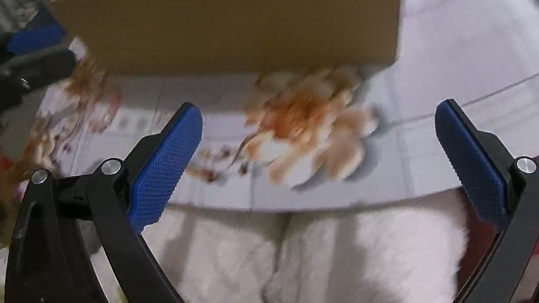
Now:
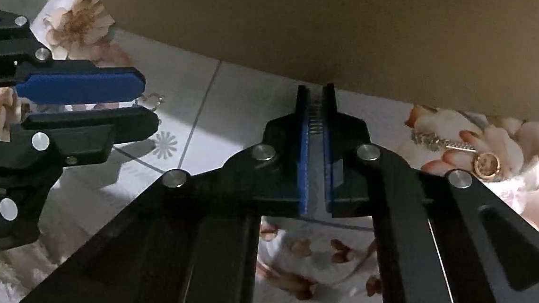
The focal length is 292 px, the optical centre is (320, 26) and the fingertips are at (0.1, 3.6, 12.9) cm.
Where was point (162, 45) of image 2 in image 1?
[134, 77]
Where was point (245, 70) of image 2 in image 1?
[180, 78]
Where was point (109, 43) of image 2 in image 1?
[106, 84]
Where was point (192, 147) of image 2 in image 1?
[155, 120]
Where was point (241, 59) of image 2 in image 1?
[178, 72]
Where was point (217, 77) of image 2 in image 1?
[164, 85]
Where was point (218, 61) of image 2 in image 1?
[164, 77]
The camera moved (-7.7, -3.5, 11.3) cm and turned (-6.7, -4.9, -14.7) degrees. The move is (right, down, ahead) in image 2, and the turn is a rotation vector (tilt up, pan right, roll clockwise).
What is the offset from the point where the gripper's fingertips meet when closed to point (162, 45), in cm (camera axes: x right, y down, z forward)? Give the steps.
Same point in image 1: (134, 77)
Lens distortion: significant, but it mostly cancels in the depth
With the camera's turn undone = (134, 77) rotated by (6.7, 4.9, 14.7) degrees = (166, -2)
Shift in y = -2 - 45 = -47 px
Pixels from centre = -2 - 26 = -28 px
Depth = (focal length · move down - pixels from centre · move ahead) / shift = (292 · (-3.5) - (-28) · 11.3) / (-47) = (-1022 - (-316.4)) / (-47) = -705.6 / (-47) = 15.0 cm
Right of the camera ≈ -9.1 cm
Down from the camera ≈ 1.1 cm
Offset = (right, down, depth) - fingertips = (-9.1, 1.1, 15.0) - (0.1, 3.6, 12.9) = (-9.2, -2.5, 2.1) cm
Between the fingers? no
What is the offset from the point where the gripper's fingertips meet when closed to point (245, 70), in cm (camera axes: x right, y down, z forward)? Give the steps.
Same point in image 1: (180, 78)
Lens distortion: significant, but it mostly cancels in the depth
With the camera's turn undone = (180, 78) rotated by (6.7, 4.9, 14.7) degrees = (206, 10)
Shift in y = 10 - 70 = -60 px
Pixels from centre = 10 - 26 = -16 px
Depth = (focal length · move down - pixels from centre · move ahead) / shift = (292 · (-3.5) - (-16) · 11.3) / (-60) = (-1022 - (-180.8)) / (-60) = -841.2 / (-60) = 14.0 cm
Right of the camera = (x - centre x) · depth / focal length = (245 - 320) · 14.0 / 292 = -3.6 cm
Down from the camera = (y - centre y) · depth / focal length = (70 - 26) · 14.0 / 292 = 2.1 cm
Offset = (right, down, depth) - fingertips = (-3.6, 2.1, 14.0) - (0.1, 3.6, 12.9) = (-3.7, -1.5, 1.1) cm
Between the fingers? maybe
